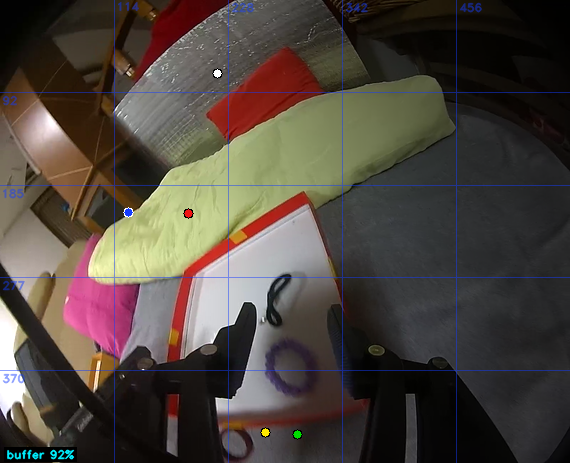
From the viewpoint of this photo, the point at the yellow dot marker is 16.1cm away.
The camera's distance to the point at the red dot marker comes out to 39.8cm.
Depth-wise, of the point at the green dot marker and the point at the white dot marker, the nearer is the point at the green dot marker.
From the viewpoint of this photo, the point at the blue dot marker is 80.7cm away.
